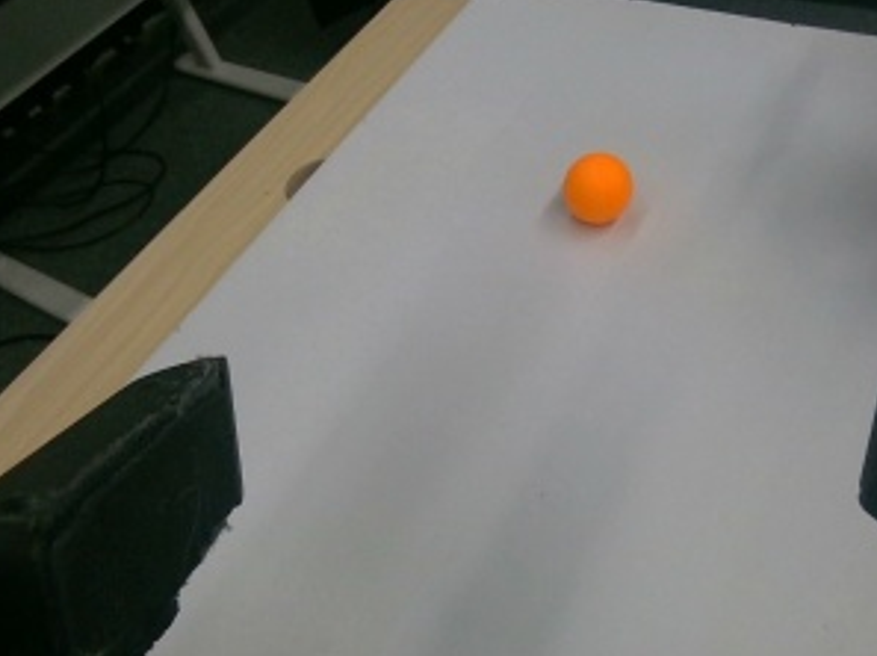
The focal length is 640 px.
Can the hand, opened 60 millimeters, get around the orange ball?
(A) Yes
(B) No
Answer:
A
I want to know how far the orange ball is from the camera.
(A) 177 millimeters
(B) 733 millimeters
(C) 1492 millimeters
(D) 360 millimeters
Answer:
D
